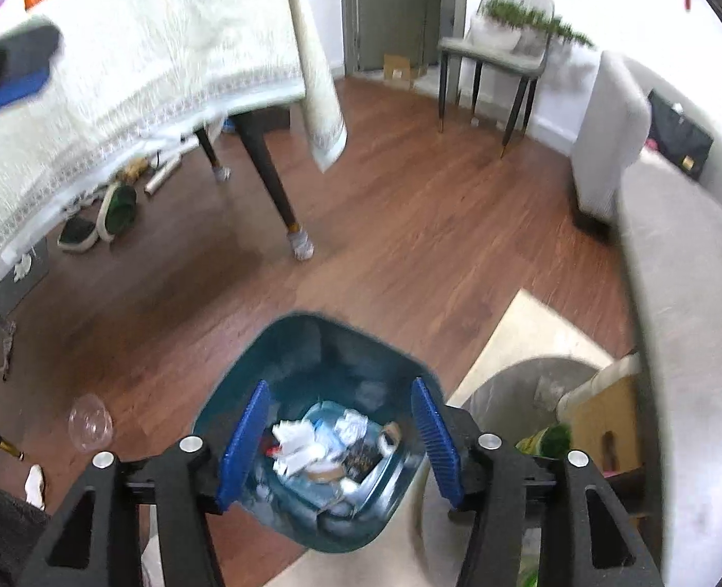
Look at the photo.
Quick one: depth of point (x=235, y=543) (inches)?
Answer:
About 15.8 in from the camera.
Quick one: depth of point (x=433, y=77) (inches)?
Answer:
About 72.2 in from the camera.
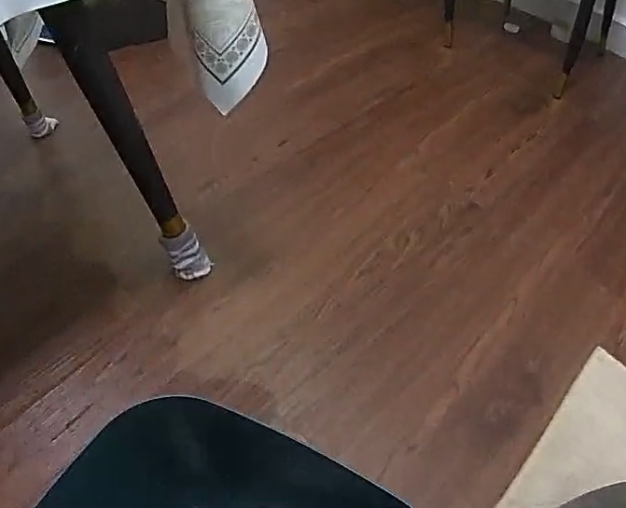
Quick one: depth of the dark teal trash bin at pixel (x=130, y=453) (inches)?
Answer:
About 13.0 in from the camera.
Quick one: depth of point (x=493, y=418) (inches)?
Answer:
About 24.9 in from the camera.
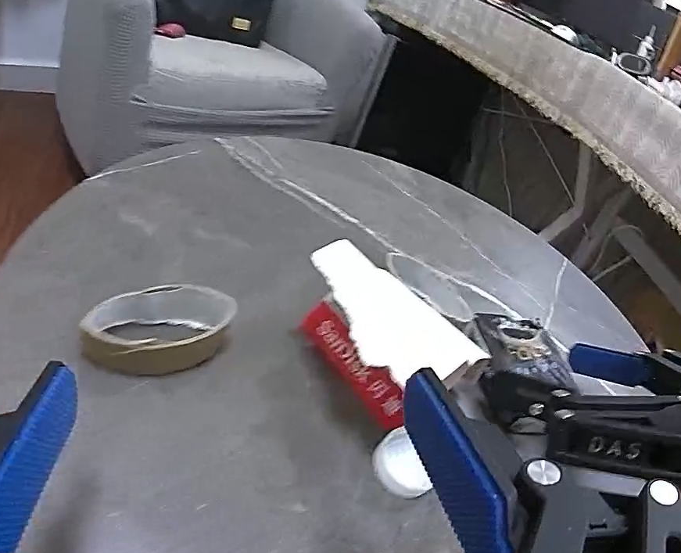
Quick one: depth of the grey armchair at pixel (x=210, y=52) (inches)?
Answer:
About 39.0 in from the camera.
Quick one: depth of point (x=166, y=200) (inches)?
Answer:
About 10.7 in from the camera.
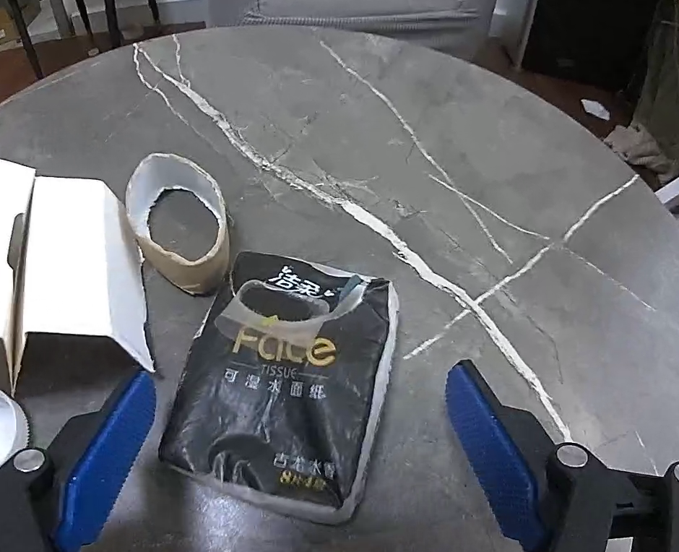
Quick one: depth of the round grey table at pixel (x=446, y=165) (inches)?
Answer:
About 7.8 in from the camera.
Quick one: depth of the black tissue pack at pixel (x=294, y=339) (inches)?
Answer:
About 4.7 in from the camera.
